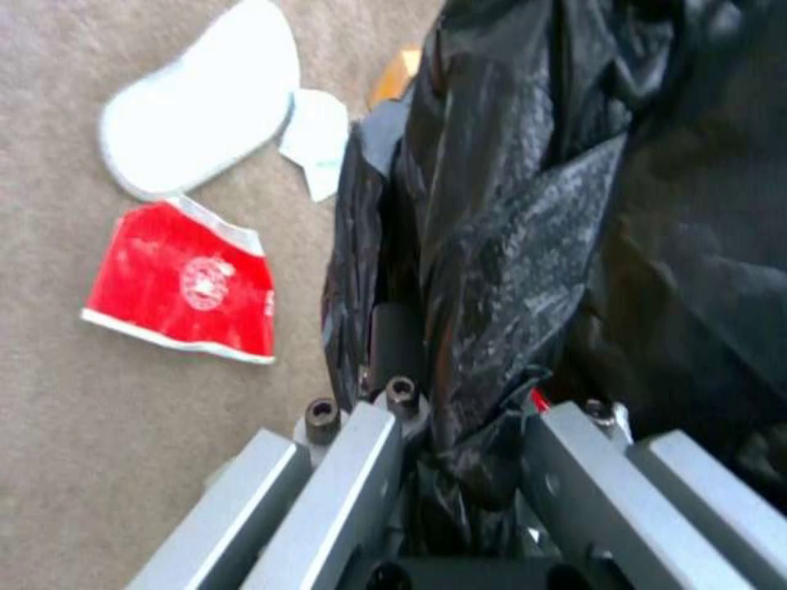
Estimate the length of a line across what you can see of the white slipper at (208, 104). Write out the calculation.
True size ≈ 25.9 cm
Edges: (114, 176), (294, 40)
Size in pixels = sqrt((294 - 114)^2 + (176 - 40)^2) = 226 px
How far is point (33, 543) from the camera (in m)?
0.293
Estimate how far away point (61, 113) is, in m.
0.370
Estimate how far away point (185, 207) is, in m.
0.370
